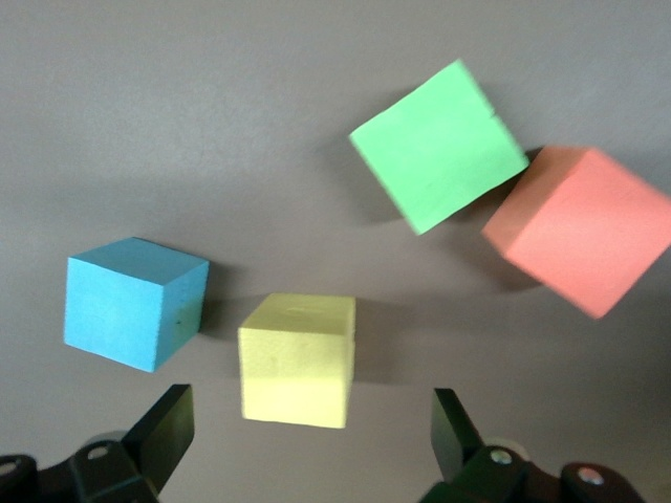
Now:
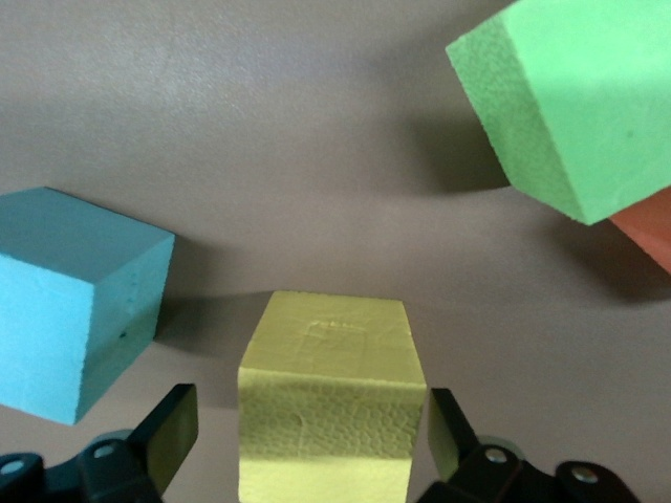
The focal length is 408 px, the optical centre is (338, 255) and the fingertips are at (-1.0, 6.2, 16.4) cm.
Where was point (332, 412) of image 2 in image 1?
[294, 354]
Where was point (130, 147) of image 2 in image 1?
[181, 209]
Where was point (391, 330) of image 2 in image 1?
[338, 311]
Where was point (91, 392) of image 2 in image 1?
[162, 353]
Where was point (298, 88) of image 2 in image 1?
[275, 167]
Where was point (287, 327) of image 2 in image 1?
[273, 310]
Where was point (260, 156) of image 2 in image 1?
[257, 209]
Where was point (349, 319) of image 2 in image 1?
[314, 306]
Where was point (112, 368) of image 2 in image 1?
[174, 342]
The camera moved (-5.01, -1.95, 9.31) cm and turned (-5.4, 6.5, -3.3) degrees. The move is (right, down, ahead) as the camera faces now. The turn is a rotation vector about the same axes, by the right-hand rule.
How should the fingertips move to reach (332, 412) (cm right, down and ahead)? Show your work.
Same point in image 1: (294, 354)
Lens distortion: small
With the camera's turn undone = (294, 354) rotated by (5.4, -6.5, 3.3) degrees = (243, 312)
Disparity in y = 312 − 412 = -100 px
Pixels from centre = 312 − 255 = 57 px
Depth = (focal length × move down − pixels from centre × move ahead) ÷ disparity = (408 × (-1.95) − 57 × 9.31) ÷ (-100) = (-795.6 − 530.67) ÷ (-100) = -1326.27 ÷ (-100) = 13.3 cm
Right of the camera = (x − centre x) × depth ÷ focal length = (332 − 338) × 13.3 ÷ 408 = -0.2 cm
Down from the camera = (y − centre y) × depth ÷ focal length = (412 − 255) × 13.3 ÷ 408 = 5.1 cm
Offset = (right, down, depth) − fingertips = (-0.2, 5.1, 13.3) − (-1.0, 6.2, 16.4) = (0.8, -1.1, -3.1) cm
Between the fingers? maybe
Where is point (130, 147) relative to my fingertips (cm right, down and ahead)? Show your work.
Same point in image 1: (181, 209)
Lens distortion: small
With the camera's turn undone = (181, 209) rotated by (5.4, -6.5, 3.3) degrees = (126, 155)
Disparity in y = 155 − 147 = 8 px, too small to triangulate
Depth ≈ 16.6 cm
Right of the camera ≈ -8.6 cm
Down from the camera ≈ -4.5 cm
Offset = (right, down, depth) − fingertips = (-8.6, -4.5, 16.6) − (-1.0, 6.2, 16.4) = (-7.6, -10.7, 0.2) cm
Between the fingers? no
